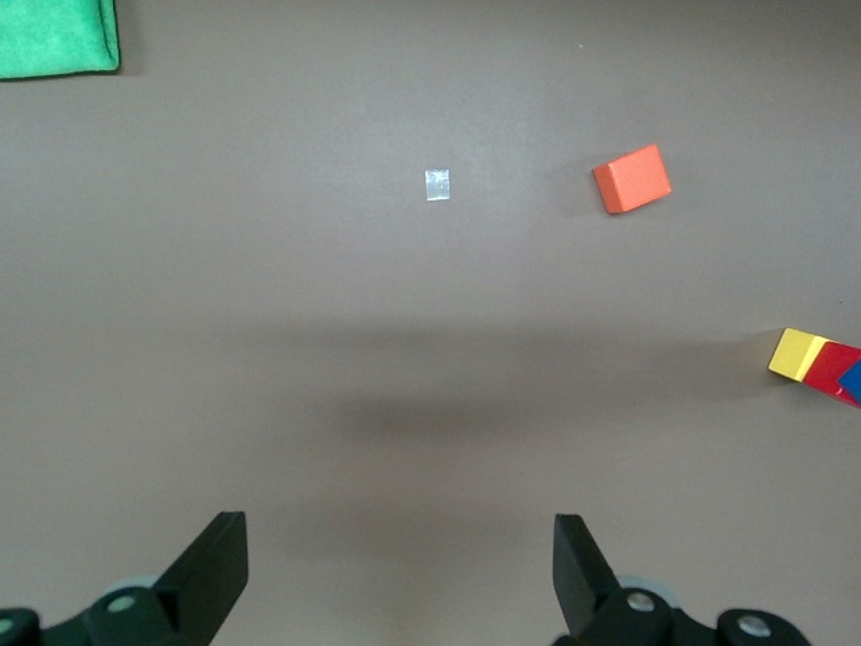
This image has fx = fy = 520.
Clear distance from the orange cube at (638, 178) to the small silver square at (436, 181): 14 centimetres
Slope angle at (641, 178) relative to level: 2°
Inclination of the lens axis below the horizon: 80°
